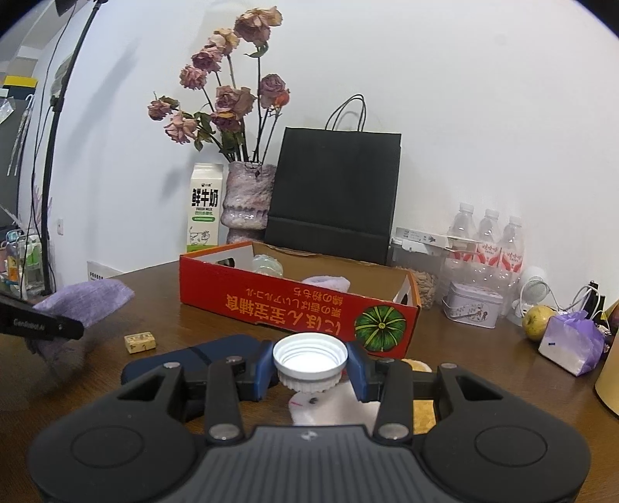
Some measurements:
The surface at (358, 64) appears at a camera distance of 0.56m.
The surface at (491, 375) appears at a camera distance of 0.30m.
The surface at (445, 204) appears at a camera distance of 0.58m.
